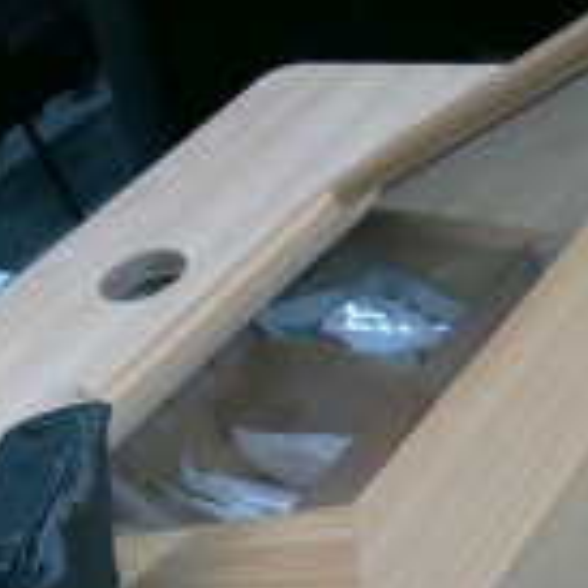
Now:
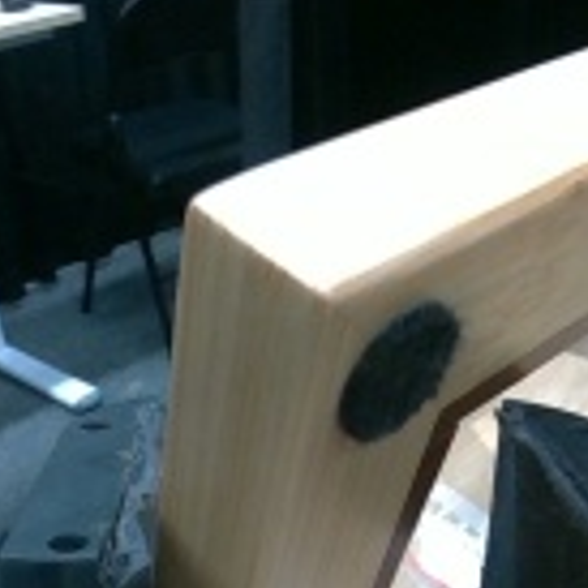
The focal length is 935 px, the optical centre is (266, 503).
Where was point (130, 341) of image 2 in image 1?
[39, 222]
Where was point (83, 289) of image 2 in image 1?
out of view
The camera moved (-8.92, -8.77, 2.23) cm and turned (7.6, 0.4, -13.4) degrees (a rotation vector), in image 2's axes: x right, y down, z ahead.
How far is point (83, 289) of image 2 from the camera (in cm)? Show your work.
Same point in image 1: out of view, so can't triangulate
Estimated depth ≈ 235.4 cm
